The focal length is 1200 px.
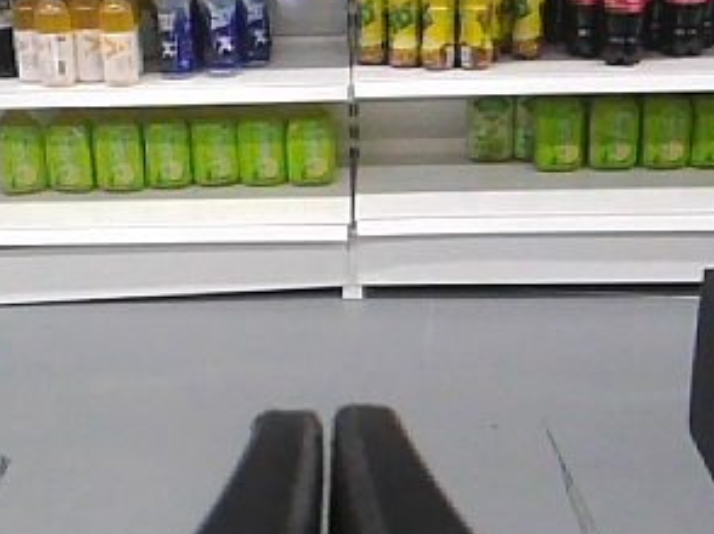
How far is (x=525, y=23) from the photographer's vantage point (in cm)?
221.9

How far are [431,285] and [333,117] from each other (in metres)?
0.382

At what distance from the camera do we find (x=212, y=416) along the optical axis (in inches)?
74.65

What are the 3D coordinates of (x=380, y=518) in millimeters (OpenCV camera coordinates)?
(2, 19, 95)

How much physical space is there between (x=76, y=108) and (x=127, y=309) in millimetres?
410

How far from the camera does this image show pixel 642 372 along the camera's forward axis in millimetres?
2002

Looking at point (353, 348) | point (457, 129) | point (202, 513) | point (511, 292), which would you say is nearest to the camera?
point (202, 513)

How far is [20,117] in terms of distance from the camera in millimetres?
2320

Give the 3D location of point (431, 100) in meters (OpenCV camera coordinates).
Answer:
(0.152, -0.344, 2.474)

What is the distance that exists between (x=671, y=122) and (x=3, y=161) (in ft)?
4.275

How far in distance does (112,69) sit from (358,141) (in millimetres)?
573

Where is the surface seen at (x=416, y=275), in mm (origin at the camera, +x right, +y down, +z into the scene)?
(109, 16, 2239)

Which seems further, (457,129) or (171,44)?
(457,129)

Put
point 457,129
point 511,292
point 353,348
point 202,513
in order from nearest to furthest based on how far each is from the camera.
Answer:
point 202,513, point 353,348, point 511,292, point 457,129

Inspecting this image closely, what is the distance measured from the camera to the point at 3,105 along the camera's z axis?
2175mm

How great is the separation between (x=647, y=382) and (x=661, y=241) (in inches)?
13.50

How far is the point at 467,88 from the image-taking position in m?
2.170

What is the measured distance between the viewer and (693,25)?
2210 millimetres

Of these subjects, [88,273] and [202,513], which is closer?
[202,513]

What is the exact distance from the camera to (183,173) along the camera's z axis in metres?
2.347

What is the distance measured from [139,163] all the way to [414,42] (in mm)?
590

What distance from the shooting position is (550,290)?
7.483ft

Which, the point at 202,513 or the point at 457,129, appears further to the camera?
the point at 457,129
